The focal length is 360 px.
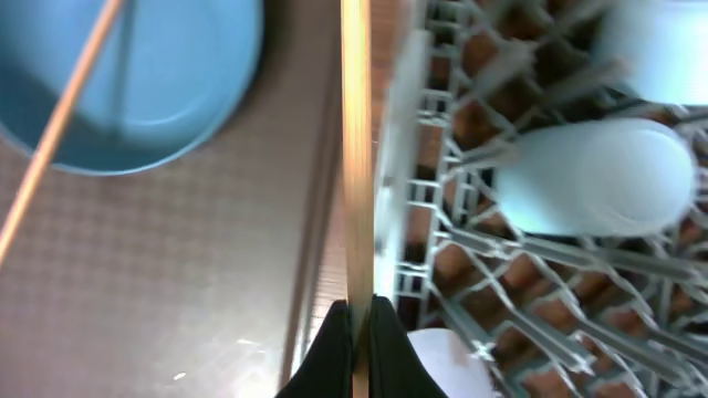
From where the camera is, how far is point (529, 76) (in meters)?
0.259

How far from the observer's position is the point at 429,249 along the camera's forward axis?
0.262 metres

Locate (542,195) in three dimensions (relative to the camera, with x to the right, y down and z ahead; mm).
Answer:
(107, -1, 199)

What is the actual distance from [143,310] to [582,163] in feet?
1.030

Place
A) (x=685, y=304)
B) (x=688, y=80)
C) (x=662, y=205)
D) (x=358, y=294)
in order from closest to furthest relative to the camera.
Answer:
1. (x=358, y=294)
2. (x=662, y=205)
3. (x=688, y=80)
4. (x=685, y=304)

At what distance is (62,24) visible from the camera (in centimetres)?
27.3

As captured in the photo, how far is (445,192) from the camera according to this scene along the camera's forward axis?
0.266 m

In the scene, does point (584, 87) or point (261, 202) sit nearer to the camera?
point (584, 87)

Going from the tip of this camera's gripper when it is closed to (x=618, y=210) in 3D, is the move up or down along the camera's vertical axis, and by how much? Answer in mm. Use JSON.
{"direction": "up", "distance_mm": 29}

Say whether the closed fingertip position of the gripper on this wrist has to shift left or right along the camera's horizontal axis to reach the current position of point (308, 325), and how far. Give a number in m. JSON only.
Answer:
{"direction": "left", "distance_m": 0.033}

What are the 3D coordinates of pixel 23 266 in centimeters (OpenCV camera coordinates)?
(-25.9, 5.5, 28.2)

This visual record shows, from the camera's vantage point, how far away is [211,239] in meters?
0.279

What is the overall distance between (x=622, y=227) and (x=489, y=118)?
0.123 m

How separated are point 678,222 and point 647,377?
0.116m

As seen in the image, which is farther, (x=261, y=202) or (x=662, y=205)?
(x=261, y=202)

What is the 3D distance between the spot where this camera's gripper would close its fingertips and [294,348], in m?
0.205

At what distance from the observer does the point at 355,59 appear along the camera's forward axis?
0.263ft

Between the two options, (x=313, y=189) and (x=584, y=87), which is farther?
(x=313, y=189)

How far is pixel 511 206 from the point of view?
0.237m

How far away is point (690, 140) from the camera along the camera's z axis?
0.858 feet

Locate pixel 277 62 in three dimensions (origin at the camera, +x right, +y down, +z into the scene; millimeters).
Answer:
(-57, -105, 279)

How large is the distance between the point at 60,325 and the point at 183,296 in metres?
0.102

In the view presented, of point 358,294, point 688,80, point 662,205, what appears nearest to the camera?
point 358,294

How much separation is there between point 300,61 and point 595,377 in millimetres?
326

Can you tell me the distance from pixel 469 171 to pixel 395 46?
0.111 meters

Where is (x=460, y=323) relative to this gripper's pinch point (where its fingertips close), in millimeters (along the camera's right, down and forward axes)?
(66, 41, 121)

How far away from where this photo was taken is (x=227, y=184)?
0.279m
